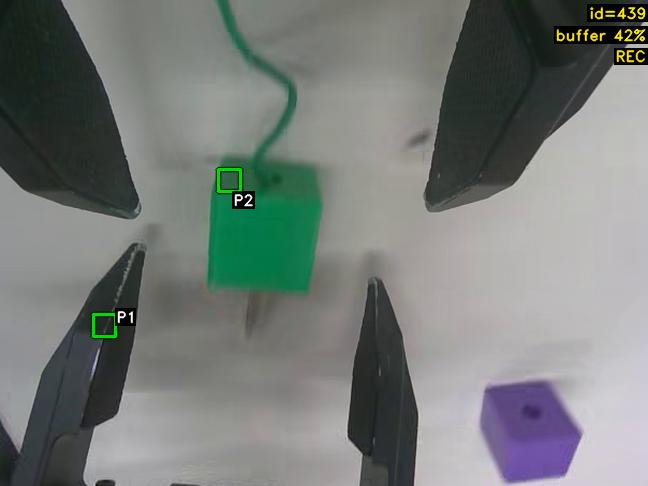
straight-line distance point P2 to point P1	5.2 cm
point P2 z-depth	11.7 cm
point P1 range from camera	11.4 cm
